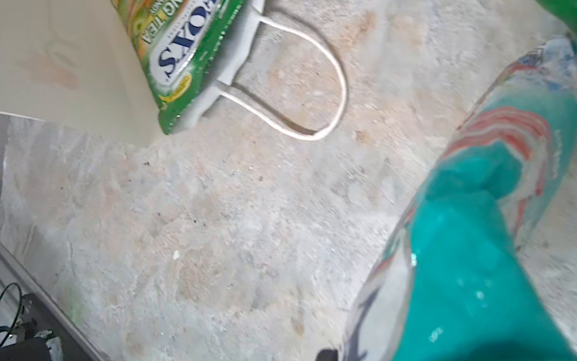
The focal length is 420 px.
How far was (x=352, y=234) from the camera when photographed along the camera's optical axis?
9.91 inches

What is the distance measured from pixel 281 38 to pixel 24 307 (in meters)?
0.471

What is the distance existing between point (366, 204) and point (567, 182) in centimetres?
10.6

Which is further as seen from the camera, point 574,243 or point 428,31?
point 428,31

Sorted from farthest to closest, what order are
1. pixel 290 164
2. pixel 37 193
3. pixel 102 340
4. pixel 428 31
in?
pixel 37 193, pixel 102 340, pixel 290 164, pixel 428 31

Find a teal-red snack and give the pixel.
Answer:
(466, 248)

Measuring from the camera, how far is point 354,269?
0.252 metres

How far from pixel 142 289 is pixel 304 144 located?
0.734 feet

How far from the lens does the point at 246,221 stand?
31.4 centimetres

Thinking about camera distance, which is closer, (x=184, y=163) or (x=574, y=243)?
(x=574, y=243)

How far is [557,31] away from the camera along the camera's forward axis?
0.553 ft

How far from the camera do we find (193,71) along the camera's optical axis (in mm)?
310

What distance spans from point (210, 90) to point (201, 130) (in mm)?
33

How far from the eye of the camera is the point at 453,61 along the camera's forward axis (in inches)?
7.97

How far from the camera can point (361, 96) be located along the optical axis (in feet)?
0.796

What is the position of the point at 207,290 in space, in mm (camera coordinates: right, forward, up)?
(-59, 346, -78)

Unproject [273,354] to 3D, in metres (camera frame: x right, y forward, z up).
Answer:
(-0.007, 0.299, -0.108)

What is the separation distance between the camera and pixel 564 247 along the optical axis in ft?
0.568
